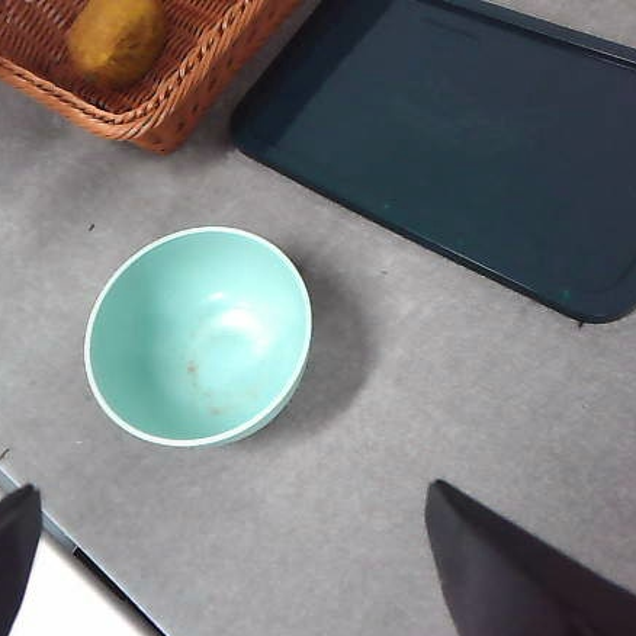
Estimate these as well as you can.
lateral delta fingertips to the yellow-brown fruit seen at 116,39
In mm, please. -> To line the gripper up with the yellow-brown fruit seen at 116,39, it needs to move 76 mm left.
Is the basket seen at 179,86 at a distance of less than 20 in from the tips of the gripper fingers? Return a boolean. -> true
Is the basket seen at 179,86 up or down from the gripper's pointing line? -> For pointing at the basket seen at 179,86, the required vertical shift in gripper coordinates is up.
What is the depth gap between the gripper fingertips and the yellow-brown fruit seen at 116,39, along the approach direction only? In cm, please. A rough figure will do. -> For the fingertips to be even with the yellow-brown fruit seen at 116,39, the arm must advance 36 cm.
